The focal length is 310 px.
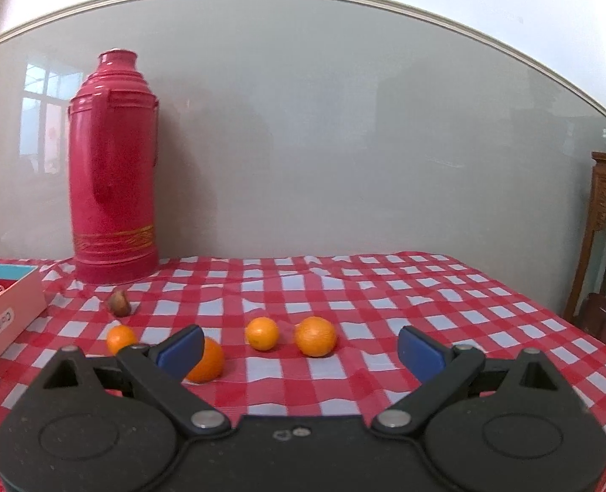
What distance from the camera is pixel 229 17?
1.562 feet

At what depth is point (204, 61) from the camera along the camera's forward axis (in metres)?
0.49

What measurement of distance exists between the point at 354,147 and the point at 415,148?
134 mm

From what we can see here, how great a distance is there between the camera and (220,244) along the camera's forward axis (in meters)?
0.58

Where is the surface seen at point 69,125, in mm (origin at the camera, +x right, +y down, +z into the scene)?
(-359, -189, 362)

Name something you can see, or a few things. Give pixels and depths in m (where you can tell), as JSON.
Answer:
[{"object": "tall red thermos", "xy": [112, 170], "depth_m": 0.373}, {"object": "brown fruit", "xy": [119, 302], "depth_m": 0.320}, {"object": "box", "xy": [4, 305]}]

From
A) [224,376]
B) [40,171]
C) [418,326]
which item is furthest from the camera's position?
[40,171]

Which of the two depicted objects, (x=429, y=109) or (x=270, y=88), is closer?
(x=270, y=88)

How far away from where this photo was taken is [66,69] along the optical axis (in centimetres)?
43.1

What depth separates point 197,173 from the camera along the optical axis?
54.2 cm

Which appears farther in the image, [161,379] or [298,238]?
[298,238]

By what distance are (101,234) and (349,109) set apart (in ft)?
1.58

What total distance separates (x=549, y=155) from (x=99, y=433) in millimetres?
1024

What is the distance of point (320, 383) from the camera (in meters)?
0.25

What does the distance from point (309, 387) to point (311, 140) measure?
1.471 ft

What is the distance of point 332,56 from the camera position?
20.86 inches

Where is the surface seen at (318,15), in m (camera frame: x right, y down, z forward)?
(0.030, -0.457, 0.502)

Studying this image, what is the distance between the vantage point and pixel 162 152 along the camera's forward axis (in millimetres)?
520
